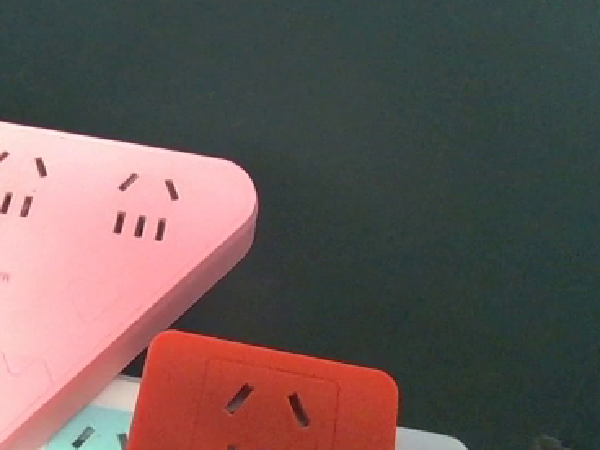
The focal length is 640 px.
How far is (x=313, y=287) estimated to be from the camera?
24.9cm

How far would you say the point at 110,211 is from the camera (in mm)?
183

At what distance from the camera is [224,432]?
135mm

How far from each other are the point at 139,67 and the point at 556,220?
0.624 ft

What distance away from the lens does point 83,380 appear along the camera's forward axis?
16.7 cm

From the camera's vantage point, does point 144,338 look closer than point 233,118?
Yes

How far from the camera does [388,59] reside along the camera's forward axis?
30.5 cm

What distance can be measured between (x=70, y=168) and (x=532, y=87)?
8.58 inches

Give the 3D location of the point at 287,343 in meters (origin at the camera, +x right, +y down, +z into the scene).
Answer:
(-0.005, 0.044, 0.238)

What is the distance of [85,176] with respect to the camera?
0.187 m

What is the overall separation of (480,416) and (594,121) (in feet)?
0.490

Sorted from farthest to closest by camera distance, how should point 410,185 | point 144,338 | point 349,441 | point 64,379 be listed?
1. point 410,185
2. point 144,338
3. point 64,379
4. point 349,441

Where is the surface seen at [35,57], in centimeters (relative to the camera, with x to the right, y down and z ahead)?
(-11.9, -7.6, 27.6)

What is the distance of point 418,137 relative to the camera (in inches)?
11.34

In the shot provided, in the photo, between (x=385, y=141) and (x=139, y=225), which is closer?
(x=139, y=225)

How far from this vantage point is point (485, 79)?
1.013 feet

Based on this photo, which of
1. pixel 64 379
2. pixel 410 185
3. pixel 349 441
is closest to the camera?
pixel 349 441

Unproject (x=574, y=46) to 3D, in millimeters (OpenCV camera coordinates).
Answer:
(129, -84, 326)

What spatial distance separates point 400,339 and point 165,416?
130mm

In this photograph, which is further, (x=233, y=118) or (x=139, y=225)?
(x=233, y=118)

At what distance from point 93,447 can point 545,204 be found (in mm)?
206

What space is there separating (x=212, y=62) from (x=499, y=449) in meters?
0.196

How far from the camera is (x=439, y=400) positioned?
0.238 m
